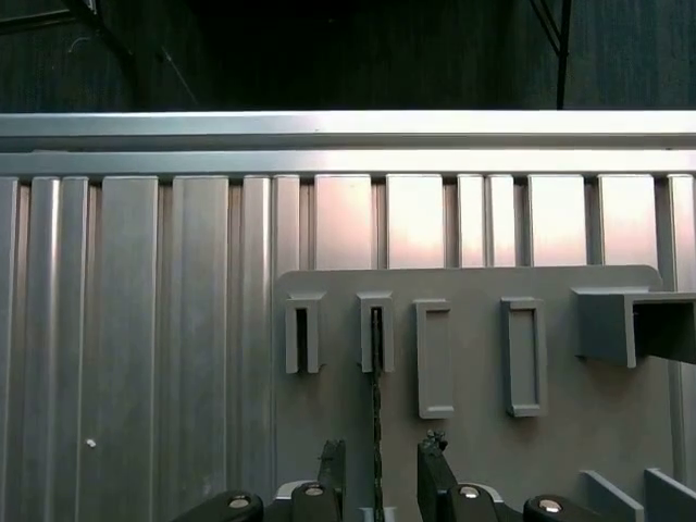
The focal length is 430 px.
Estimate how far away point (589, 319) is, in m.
0.22
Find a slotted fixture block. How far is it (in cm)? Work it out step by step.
Pixel: (626, 326)
Edge pixels: (635, 293), (635, 365)
Apparent size = 365 − 293 = 72 px
Real size ≈ 3.3 cm
Distance = focal length × real size / apparent size = 430 × 3.3 / 72 = 19.7 cm
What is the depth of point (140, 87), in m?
1.05
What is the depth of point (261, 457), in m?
0.23
